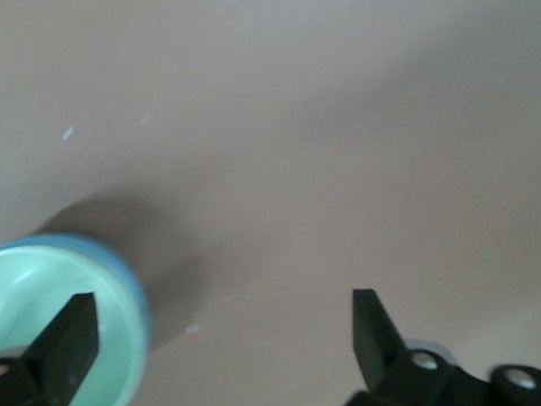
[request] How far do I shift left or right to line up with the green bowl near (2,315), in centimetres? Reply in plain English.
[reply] The lateral move that lines the hand up with the green bowl near (2,315) is 16 centimetres to the left.
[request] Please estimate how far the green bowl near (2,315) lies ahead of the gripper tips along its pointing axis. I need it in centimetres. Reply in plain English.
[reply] Along the gripper's pointing direction, the green bowl near (2,315) lies ahead of the fingertips by 13 centimetres.
